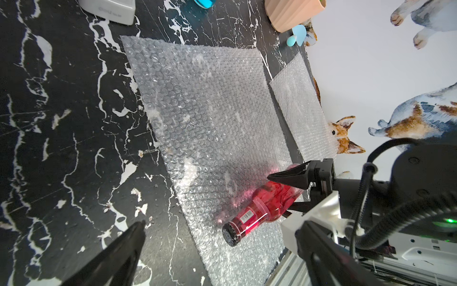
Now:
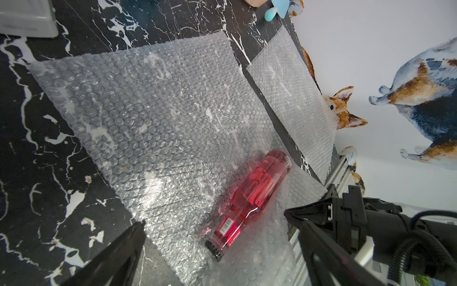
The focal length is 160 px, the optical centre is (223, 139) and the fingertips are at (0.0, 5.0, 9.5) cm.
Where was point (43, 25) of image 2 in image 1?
[126, 13]
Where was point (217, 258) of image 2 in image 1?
[234, 242]
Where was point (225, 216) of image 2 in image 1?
[246, 210]
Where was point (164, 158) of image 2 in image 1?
[200, 148]
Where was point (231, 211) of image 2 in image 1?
[249, 207]
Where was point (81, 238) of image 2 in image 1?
[129, 206]
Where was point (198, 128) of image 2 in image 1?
[228, 127]
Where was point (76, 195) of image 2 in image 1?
[130, 166]
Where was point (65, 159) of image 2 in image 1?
[125, 131]
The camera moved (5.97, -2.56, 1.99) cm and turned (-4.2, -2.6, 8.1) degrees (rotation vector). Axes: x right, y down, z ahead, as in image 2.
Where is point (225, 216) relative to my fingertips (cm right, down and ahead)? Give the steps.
In image 1: (246, 210)
Lens distortion: small
Corrected for the turn = (246, 210) rotated by (4.2, 2.6, -8.1) degrees = (261, 193)
Disparity in x = 261 − 225 = 36 px
Pixels from centre = 261 − 223 = 38 px
Depth = (focal length × move right − pixels from centre × move ahead) / disparity = (160 × 5.97 − 38 × 1.99) / 36 = (955.2 − 75.62) / 36 = 879.58 / 36 = 24.4 cm
Right of the camera ≈ 0.3 cm
Down from the camera ≈ 10.9 cm
Offset = (right, down, depth) − fingertips = (0.3, 10.9, 24.4) − (0.0, 5.0, 9.5) = (0.3, 5.9, 14.9) cm
Between the fingers? no
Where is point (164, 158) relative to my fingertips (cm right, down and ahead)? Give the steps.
In image 1: (200, 148)
Lens distortion: small
Corrected for the turn = (200, 148) rotated by (4.2, 2.6, -8.1) degrees = (208, 139)
Disparity in x = 208 − 164 = 44 px
Pixels from centre = 208 − 223 = -15 px
Depth = (focal length × move right − pixels from centre × move ahead) / disparity = (160 × 5.97 − (-15) × 1.99) / 44 = (955.2 − (-29.85)) / 44 = 985.05 / 44 = 22.4 cm
Right of the camera ≈ -8.2 cm
Down from the camera ≈ 2.4 cm
Offset = (right, down, depth) − fingertips = (-8.2, 2.4, 22.4) − (0.0, 5.0, 9.5) = (-8.2, -2.6, 12.9) cm
Between the fingers? no
